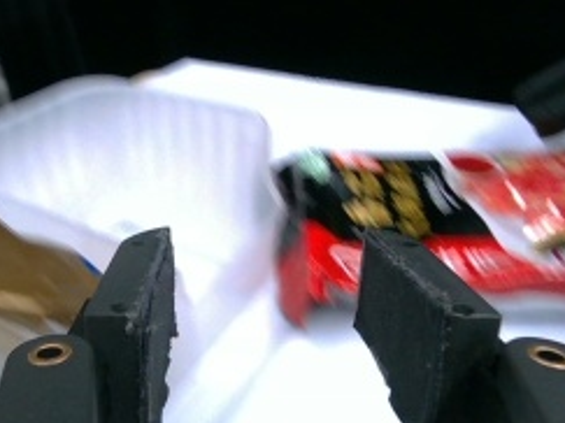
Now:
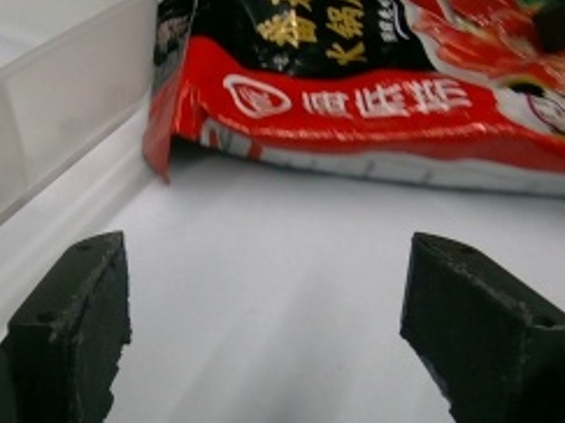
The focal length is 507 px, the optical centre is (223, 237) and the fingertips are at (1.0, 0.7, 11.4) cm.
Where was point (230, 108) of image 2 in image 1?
[339, 272]
